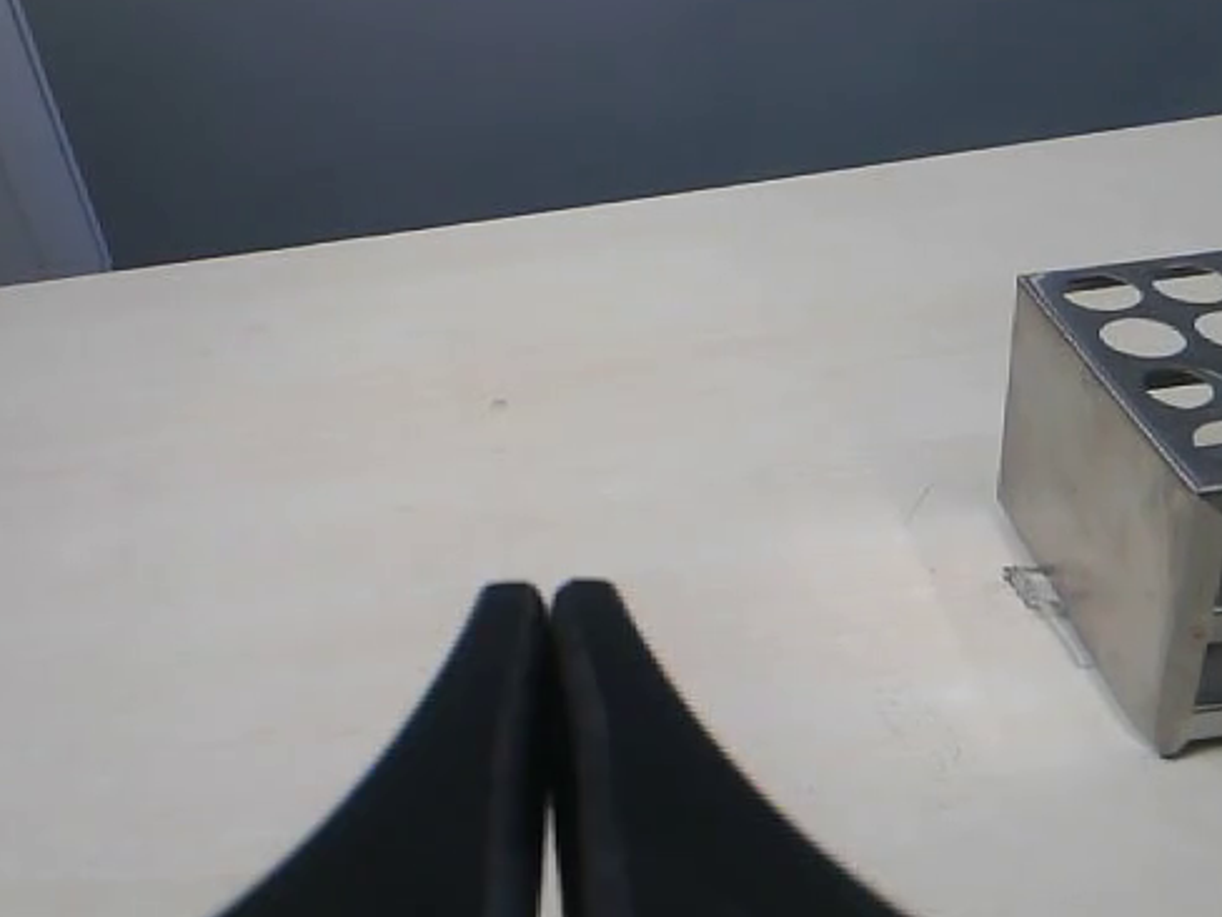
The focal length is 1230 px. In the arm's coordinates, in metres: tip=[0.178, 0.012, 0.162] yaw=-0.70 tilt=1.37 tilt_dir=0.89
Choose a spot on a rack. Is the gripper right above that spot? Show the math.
Rack: at (1188, 482)
Where the gripper would land: below the picture
Gap right in the picture ≈ 0.147 m
Gap up in the picture ≈ 0.156 m
Picture right, in the arm's axes = (cos(yaw), sin(yaw)) = (cos(-0.70), sin(-0.70)) = (0.765, -0.644)
Picture up, in the arm's axes = (-sin(yaw), cos(yaw)) = (0.644, 0.765)
Move = gap right · picture right + gap up · picture up = 0.147 · (0.765, -0.644) + 0.156 · (0.644, 0.765) = (0.213, 0.025) m
Goal = tip + move = (0.178, 0.012) + (0.213, 0.025) = (0.391, 0.037) m
Distance to move = √(0.213² + 0.025²) = 0.214 m
Lined up (within 0.02 m)? 0.214 ≥ 0.02, so no
